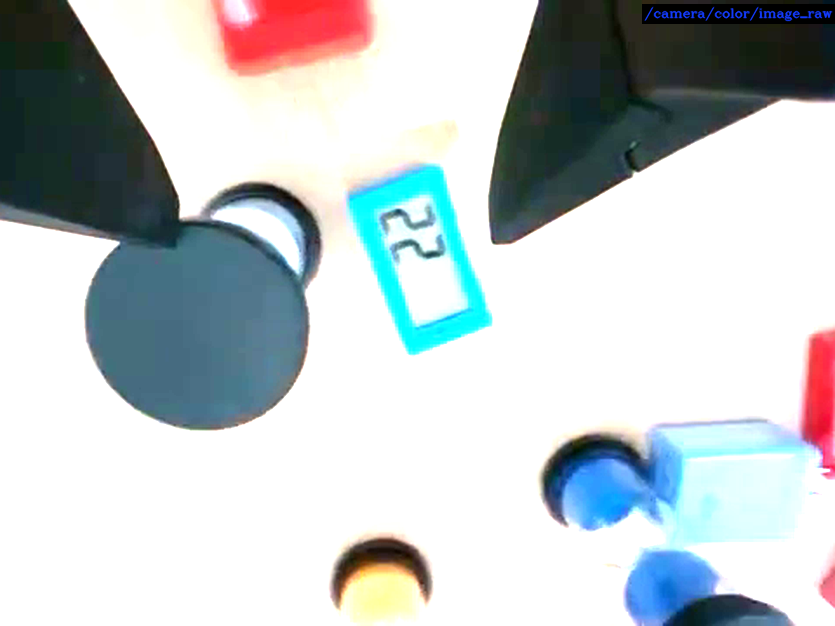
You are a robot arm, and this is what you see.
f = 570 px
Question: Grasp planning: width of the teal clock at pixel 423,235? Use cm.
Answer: Best guess: 3.5 cm.

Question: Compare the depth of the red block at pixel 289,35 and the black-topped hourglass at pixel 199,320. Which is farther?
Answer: The red block is the more distant one.

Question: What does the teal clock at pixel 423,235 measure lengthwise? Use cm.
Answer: Probably 6.2 cm.

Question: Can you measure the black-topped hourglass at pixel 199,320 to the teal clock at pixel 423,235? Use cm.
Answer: I'd say 10.4 cm.

